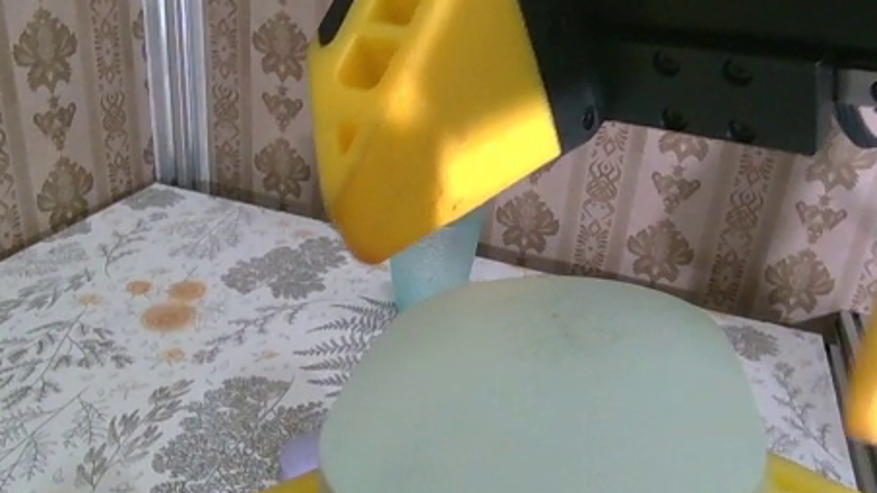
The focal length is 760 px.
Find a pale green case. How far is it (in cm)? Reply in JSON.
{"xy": [550, 462], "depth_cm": 5.8}
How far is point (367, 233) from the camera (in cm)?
12.1
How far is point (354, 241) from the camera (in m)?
0.119
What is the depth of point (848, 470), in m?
0.537
